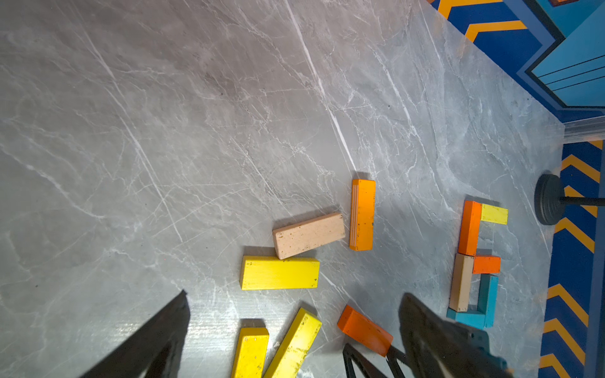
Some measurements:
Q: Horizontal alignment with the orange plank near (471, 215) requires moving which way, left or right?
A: Right
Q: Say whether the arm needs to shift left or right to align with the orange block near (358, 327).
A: Right
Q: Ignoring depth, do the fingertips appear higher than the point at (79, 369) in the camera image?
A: Yes
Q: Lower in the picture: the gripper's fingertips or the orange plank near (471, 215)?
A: The gripper's fingertips
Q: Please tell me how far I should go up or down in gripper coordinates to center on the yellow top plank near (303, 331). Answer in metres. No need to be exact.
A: 0.16 metres down
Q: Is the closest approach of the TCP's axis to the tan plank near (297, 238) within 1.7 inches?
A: No
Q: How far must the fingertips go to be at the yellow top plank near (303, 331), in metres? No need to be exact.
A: 0.19 metres
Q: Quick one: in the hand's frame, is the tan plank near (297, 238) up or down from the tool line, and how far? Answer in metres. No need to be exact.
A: 0.07 metres down
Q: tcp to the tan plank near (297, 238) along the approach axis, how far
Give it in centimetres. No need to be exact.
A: 13 centimetres
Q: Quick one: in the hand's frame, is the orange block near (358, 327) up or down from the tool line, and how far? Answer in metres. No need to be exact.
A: 0.19 metres down
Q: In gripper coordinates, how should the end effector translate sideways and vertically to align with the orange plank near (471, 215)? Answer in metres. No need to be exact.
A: 0.31 metres right / 0.12 metres down
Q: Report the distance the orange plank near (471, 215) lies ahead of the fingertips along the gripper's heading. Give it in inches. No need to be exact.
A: 10 inches
